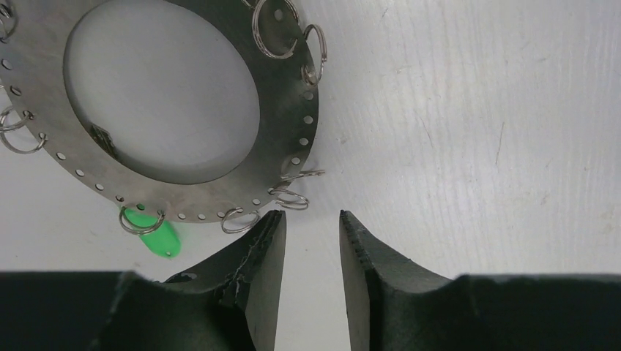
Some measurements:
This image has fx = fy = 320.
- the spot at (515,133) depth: 0.157 m
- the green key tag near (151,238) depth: 0.207 m
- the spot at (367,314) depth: 0.070 m
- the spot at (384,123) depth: 0.157 m
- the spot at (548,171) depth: 0.170 m
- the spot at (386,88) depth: 0.146 m
